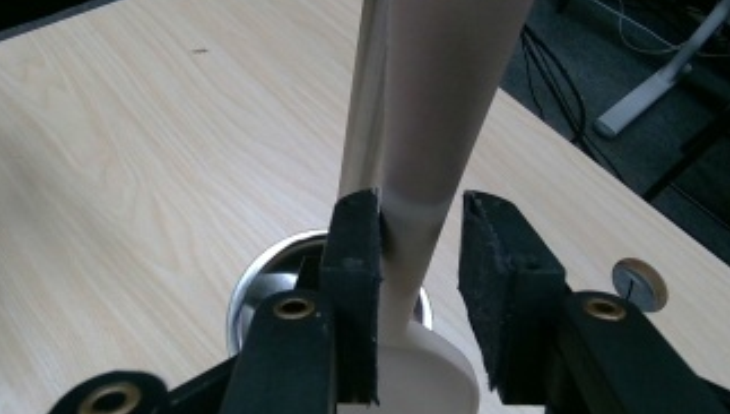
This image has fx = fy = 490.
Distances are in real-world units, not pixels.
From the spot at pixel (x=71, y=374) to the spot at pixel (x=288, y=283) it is 5.9 in.
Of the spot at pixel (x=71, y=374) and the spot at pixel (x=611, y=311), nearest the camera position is the spot at pixel (x=611, y=311).
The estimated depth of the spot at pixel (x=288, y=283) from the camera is 14.5 in.
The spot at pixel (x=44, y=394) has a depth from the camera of 12.4 in.
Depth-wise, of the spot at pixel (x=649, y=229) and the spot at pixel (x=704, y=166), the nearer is the spot at pixel (x=649, y=229).
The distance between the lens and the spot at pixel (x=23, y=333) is 13.1 in.
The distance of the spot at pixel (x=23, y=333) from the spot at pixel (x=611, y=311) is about 14.9 in.
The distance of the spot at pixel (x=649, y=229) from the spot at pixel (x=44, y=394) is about 19.3 in.
